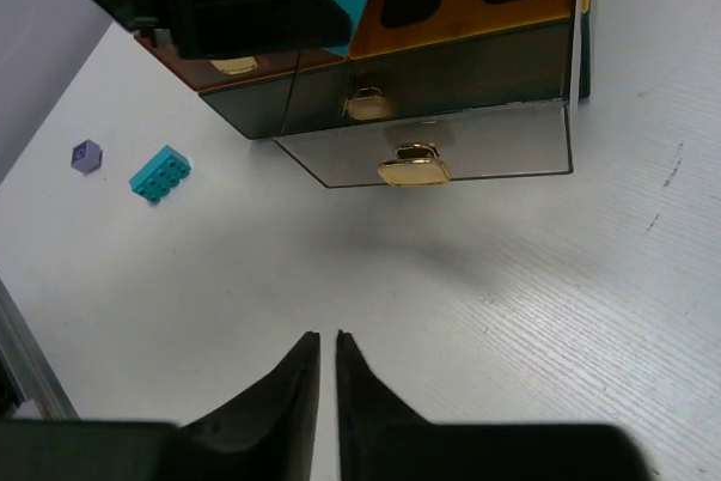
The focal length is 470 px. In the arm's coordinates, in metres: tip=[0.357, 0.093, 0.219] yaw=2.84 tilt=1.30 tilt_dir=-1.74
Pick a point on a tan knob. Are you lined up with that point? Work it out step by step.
Tan knob: pixel (414, 166)
Going straight down, the gripper lands at: (468, 417)
Gap right in the picture ≈ 0.007 m, after correcting for the viewing angle (in raw pixels, the point is left of the landing spot)
Gap up in the picture ≈ 0.118 m
Picture right, in the arm's axes = (cos(yaw), sin(yaw)) = (cos(2.84), sin(2.84)) = (-0.955, 0.297)
Picture up, in the arm's axes = (-sin(yaw), cos(yaw)) = (-0.297, -0.955)
Move = gap right × picture right + gap up × picture up = 0.007 × (-0.955, 0.297) + 0.118 × (-0.297, -0.955) = (-0.042, -0.111) m
Goal = tip + move = (0.357, 0.093) + (-0.042, -0.111) = (0.315, -0.018) m
Distance to move = √((-0.042)² + (-0.111)²) = 0.119 m
Lined up (within 0.02 m)? 0.119 ≥ 0.02, so no
